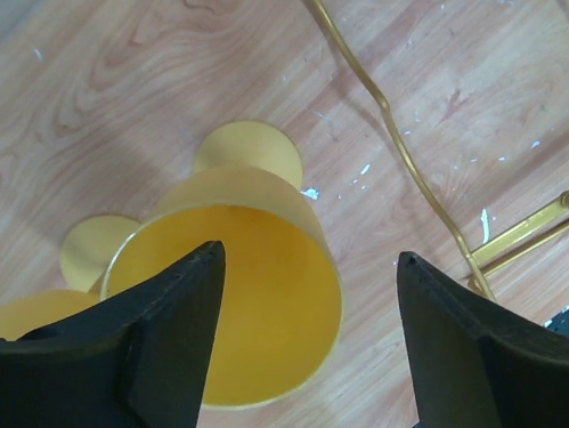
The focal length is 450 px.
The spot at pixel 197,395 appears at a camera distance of 0.12 m.
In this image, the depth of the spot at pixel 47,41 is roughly 0.27 m.
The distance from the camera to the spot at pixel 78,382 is 0.06 m.
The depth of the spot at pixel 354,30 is 0.28 m.
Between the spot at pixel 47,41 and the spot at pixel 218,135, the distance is 0.12 m.
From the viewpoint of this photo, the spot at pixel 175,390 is 0.10 m away.
